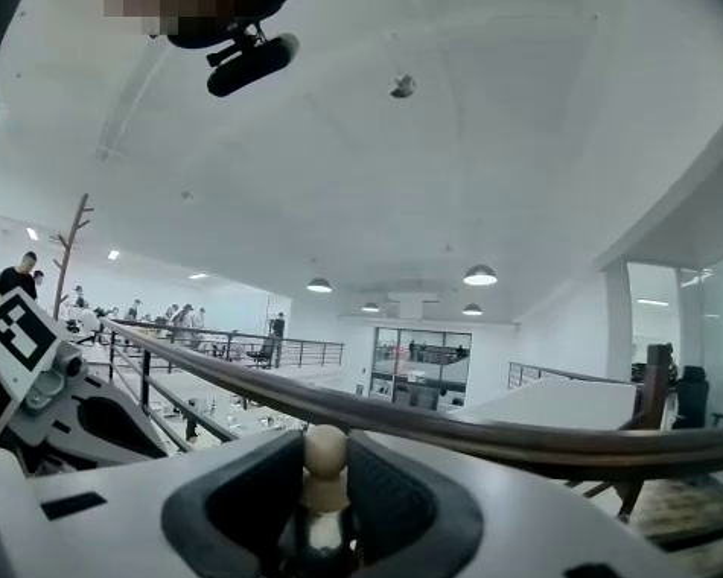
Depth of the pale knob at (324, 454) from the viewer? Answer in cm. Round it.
Roughly 9 cm
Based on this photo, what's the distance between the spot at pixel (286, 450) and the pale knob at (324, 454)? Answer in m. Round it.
Roughly 0.02 m
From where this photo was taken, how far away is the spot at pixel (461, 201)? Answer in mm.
Roughly 3311 mm
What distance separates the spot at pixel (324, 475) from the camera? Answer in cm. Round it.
Roughly 9 cm
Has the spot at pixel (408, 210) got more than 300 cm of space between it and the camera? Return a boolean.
True
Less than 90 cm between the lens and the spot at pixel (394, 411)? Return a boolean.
True
